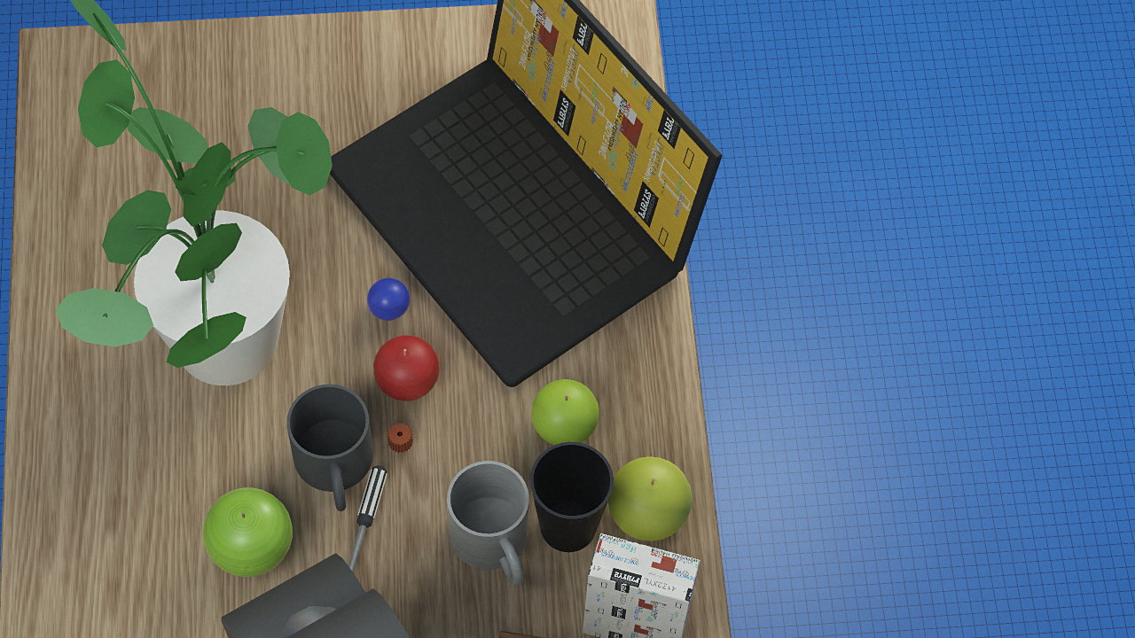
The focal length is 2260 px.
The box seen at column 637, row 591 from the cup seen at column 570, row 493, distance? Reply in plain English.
Looks like 20 cm.

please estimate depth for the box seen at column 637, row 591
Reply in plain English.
Estimated at 199 cm.

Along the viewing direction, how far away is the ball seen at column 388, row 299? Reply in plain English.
About 223 cm from the camera.

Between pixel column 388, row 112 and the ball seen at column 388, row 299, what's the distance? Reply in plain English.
Roughly 25 cm.

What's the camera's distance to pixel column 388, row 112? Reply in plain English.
238 cm or so.

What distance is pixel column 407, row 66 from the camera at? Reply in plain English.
Depth: 241 cm.

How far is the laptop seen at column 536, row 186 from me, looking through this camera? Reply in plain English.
About 233 cm from the camera.

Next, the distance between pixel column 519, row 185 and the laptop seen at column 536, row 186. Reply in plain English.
Close to 2 cm.

